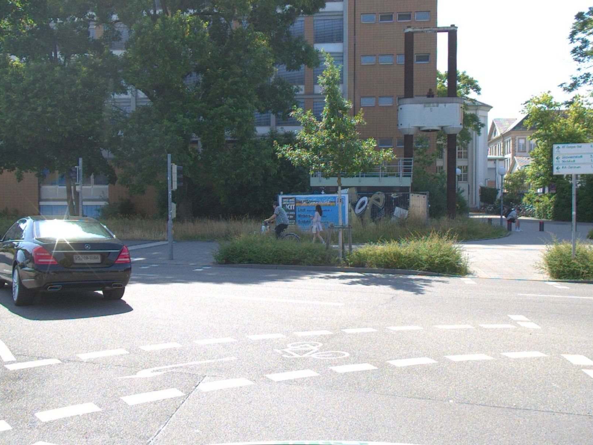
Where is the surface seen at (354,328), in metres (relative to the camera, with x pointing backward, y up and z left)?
(-8.42, -1.41, -0.82)

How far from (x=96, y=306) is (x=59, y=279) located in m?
1.04

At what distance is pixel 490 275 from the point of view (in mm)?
16027

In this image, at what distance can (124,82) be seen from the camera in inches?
1130

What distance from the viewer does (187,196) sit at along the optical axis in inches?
1362

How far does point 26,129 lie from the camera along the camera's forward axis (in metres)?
26.5

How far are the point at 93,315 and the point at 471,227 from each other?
20.6m

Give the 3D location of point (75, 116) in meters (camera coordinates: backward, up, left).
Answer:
(-27.39, 4.66, 10.17)

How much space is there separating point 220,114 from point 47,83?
8004 millimetres

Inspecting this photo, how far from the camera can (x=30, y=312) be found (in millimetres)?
9546

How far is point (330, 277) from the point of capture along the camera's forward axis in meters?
15.4

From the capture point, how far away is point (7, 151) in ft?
106

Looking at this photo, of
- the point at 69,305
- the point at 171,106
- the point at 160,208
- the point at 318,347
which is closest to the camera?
the point at 318,347

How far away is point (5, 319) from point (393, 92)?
163ft

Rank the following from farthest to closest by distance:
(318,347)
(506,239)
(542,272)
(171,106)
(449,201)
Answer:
(449,201) > (171,106) > (506,239) > (542,272) > (318,347)

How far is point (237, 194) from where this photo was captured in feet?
123

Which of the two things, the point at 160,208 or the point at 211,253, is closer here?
the point at 211,253

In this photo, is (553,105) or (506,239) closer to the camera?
(506,239)

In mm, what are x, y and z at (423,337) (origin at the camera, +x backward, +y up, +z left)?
(-7741, -1414, -1642)

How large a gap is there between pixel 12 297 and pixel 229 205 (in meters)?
29.2

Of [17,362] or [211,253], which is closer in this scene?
[17,362]

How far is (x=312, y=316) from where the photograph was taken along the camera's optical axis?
919 centimetres

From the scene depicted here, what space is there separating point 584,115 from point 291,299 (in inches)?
1904
